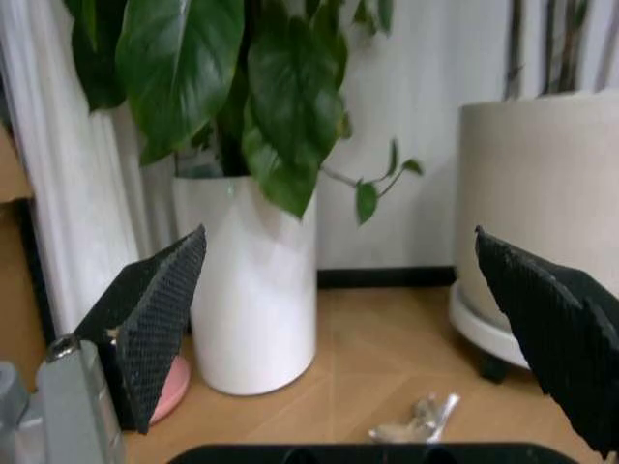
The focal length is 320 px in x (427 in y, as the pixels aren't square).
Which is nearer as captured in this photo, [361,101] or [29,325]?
[29,325]

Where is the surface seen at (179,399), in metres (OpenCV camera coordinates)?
(-0.318, 0.315, 0.788)

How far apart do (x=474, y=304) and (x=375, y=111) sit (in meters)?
0.601

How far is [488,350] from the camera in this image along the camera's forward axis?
770 mm

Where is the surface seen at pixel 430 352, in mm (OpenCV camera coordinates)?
(363, 257, 898)

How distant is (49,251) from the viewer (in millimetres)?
774

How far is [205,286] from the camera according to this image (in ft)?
2.472

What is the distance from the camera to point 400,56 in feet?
3.571

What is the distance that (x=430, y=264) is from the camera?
1236mm

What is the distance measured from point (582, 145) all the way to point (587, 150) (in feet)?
0.038

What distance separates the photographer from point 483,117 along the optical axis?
0.717m

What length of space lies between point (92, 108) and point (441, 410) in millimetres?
936

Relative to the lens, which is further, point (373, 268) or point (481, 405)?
point (373, 268)

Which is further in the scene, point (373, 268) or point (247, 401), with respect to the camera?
point (373, 268)

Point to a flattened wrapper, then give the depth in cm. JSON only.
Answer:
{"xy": [422, 419], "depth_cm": 63.6}

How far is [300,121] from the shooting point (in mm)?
598

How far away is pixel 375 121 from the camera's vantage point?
114.7 cm

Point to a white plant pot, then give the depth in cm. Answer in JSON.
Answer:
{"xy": [250, 291], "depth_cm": 73.4}

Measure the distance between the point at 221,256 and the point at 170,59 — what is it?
0.331m
